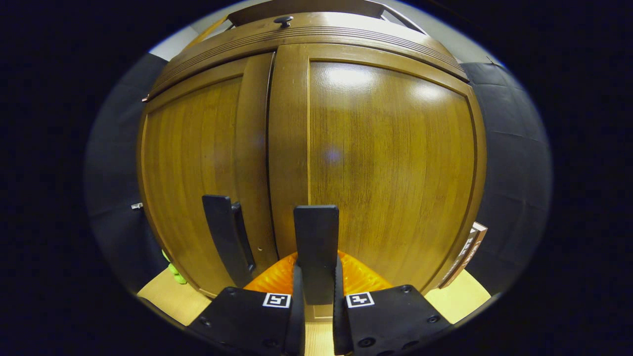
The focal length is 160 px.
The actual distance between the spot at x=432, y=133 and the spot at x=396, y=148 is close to 5.0 centimetres.
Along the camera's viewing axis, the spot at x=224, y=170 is 12.9 centimetres out.
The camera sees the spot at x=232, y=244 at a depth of 10.7 centimetres.
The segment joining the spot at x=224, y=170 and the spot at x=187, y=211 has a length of 8.9 centimetres.
